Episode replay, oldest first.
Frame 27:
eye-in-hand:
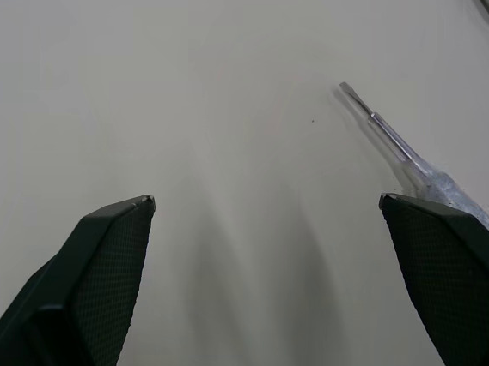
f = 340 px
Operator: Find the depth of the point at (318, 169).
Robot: 151 millimetres.
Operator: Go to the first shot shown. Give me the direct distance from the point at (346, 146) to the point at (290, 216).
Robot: 42 millimetres.
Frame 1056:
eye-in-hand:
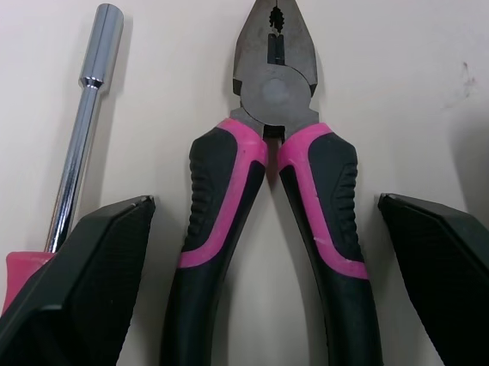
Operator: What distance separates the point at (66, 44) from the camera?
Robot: 124 millimetres.
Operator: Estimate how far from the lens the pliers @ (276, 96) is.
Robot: 103 millimetres.
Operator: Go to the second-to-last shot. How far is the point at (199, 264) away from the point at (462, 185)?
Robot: 114 millimetres.
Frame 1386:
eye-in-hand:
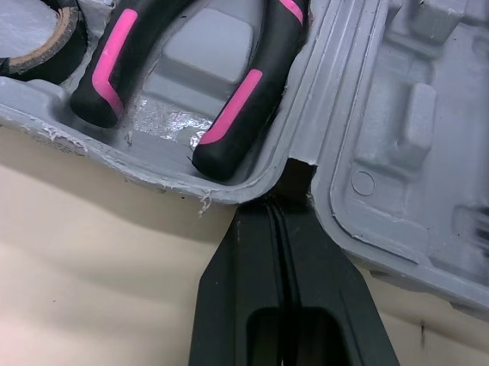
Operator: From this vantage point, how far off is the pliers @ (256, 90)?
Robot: 93 millimetres.
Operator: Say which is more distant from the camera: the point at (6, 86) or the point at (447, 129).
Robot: The point at (447, 129).
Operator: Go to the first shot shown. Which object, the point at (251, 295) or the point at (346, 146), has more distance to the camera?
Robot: The point at (346, 146).
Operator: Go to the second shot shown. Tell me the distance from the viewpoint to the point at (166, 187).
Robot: 105 millimetres.
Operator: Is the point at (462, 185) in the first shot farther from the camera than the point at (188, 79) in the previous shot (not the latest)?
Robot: Yes.
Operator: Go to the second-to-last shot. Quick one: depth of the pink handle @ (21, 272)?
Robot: 84 millimetres.
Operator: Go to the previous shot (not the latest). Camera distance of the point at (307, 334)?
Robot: 91 millimetres.
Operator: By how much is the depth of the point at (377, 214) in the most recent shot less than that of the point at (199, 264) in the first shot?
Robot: 48 millimetres.
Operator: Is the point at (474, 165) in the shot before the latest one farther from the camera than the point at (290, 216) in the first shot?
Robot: No.
